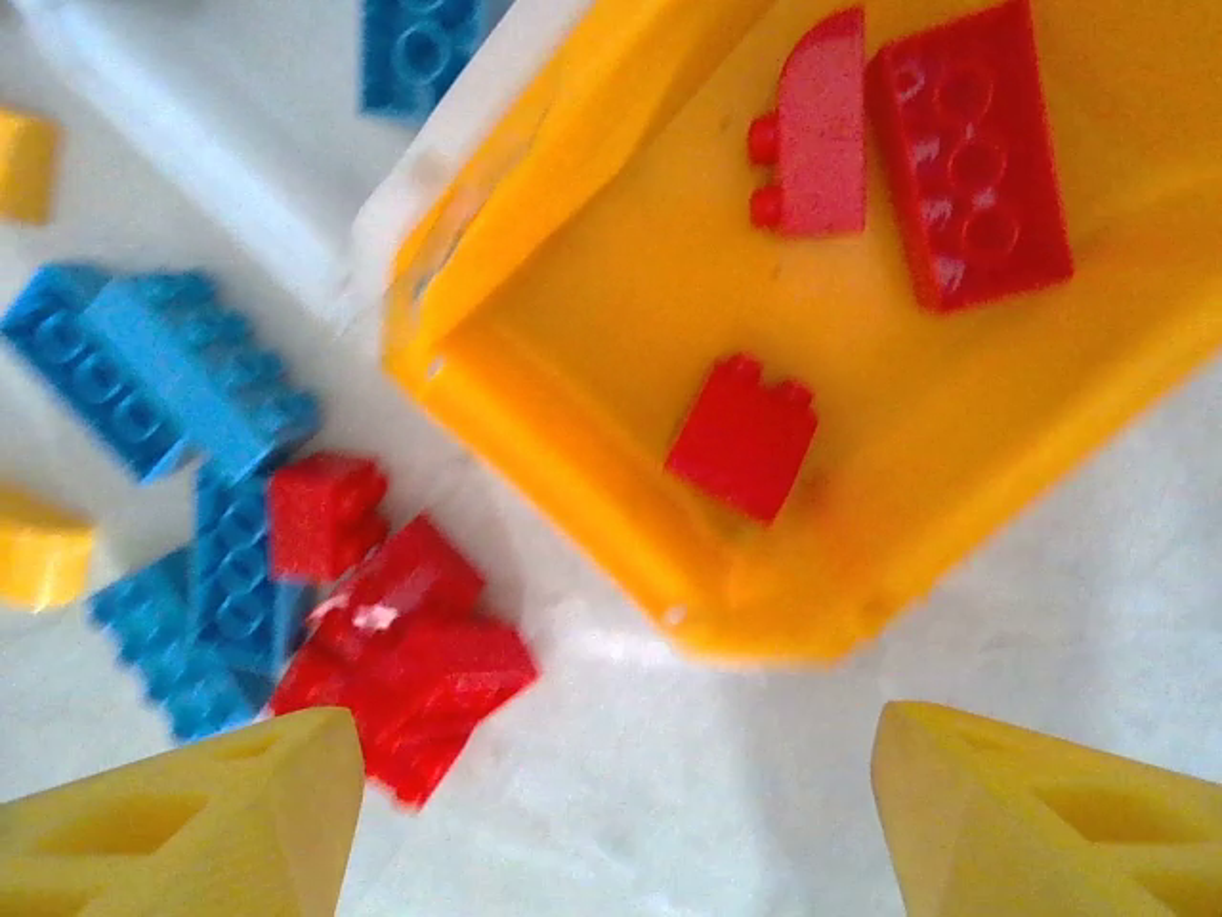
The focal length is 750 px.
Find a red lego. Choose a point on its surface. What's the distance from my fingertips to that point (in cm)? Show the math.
Where the fingertips would meet: at (614, 744), depth ≈ 9.3 cm
Red lego: at (812, 138), depth ≈ 17.6 cm
Ahead = object depth − fingertip depth = 17.6 − 9.3 = 8.3 cm
Right of the fingertips ≈ 4.8 cm
Down from the fingertips ≈ -11.1 cm
Straight-line distance = √(ahead² + right² + down²) = √(8.3² + 4.8² + (-11.1)²) = 14.7 cm
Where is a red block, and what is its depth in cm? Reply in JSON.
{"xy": [951, 90], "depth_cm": 17.1}
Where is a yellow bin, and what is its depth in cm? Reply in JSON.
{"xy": [575, 285], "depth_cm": 21.5}
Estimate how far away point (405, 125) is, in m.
0.21
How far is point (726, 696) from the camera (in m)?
0.25
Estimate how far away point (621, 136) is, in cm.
17.2
